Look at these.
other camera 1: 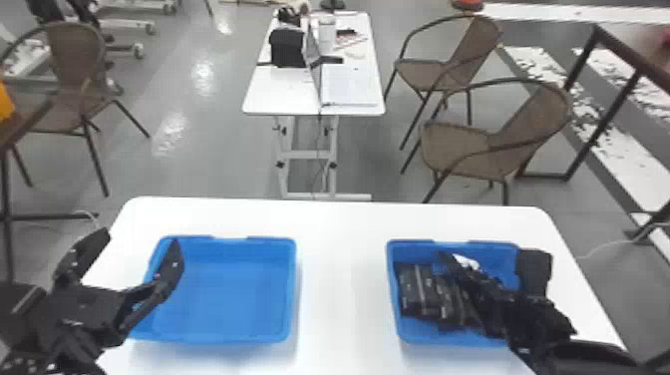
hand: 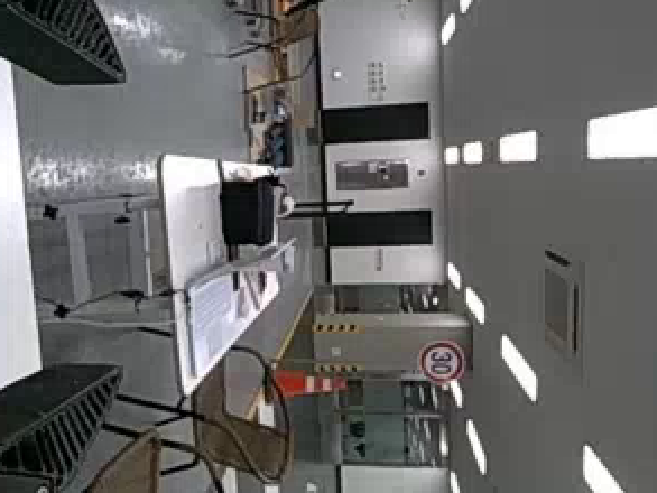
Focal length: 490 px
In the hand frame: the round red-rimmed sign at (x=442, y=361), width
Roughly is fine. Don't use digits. Forty-five centimetres
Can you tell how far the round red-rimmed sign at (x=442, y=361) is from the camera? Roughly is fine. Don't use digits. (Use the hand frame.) Four hundred eighty-eight centimetres
